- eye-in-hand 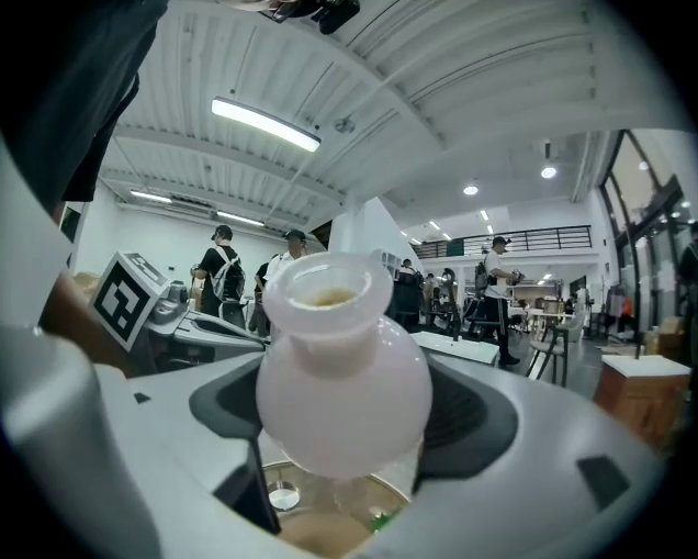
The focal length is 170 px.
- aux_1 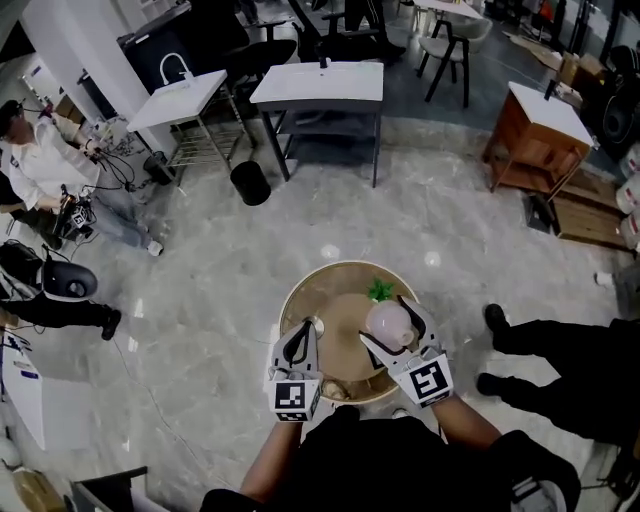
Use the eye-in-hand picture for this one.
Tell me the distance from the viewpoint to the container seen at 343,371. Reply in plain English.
0.07 m, roughly.
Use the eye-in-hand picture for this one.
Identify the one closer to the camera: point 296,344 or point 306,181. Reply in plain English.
Pretty sure it's point 296,344.
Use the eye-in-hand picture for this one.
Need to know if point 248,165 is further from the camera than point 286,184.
Nope.
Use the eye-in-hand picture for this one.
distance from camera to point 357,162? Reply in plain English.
Somewhere near 2.03 m.
